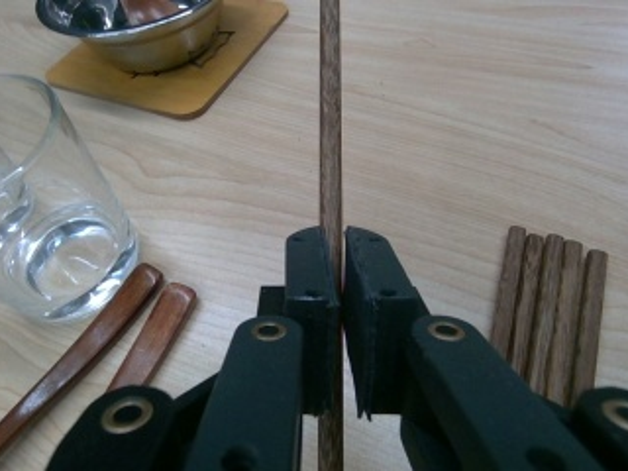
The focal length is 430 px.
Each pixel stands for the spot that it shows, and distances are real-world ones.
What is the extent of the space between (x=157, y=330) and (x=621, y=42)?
31.8cm

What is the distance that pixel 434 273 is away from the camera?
0.19m

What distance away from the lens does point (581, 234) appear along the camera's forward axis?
0.20m

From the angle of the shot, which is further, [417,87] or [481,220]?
[417,87]

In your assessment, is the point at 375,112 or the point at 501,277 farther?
the point at 375,112

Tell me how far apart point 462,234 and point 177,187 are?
15.0 centimetres

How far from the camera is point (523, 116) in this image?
24.2 cm

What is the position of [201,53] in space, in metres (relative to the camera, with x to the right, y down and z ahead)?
(-0.080, -0.128, 0.296)

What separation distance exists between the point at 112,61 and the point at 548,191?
0.912 feet

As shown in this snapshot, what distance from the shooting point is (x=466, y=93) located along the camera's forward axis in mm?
257

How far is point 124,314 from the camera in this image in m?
0.18

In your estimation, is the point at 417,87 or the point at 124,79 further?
the point at 124,79

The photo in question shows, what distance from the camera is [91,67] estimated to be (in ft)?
0.99

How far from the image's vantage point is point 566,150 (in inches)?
8.88

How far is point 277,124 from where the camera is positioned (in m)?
0.26

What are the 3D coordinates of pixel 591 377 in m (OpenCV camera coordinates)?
(0.100, 0.052, 0.157)

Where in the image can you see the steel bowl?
[132, 24]

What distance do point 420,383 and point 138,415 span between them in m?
0.04
